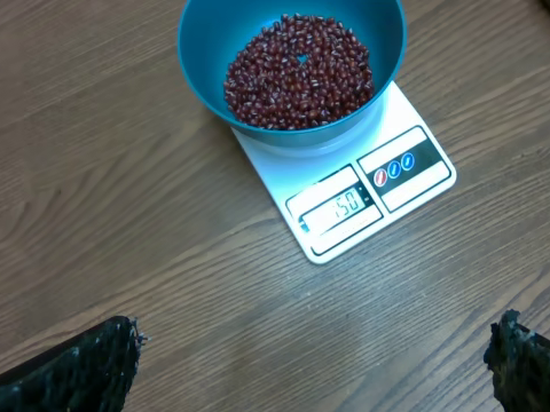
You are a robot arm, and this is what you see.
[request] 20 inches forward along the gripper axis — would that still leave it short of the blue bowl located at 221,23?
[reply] No.
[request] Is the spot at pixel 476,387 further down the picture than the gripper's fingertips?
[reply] Yes.
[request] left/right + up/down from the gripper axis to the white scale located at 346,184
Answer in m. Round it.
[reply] right by 0.02, then down by 0.05
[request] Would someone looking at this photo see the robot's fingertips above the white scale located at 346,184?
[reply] No.
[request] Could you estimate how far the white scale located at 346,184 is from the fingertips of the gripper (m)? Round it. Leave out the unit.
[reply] 0.24
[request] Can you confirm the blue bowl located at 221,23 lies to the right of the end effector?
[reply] No.
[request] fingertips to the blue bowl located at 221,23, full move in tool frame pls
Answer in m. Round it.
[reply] left by 0.08, then up by 0.07, then forward by 0.28
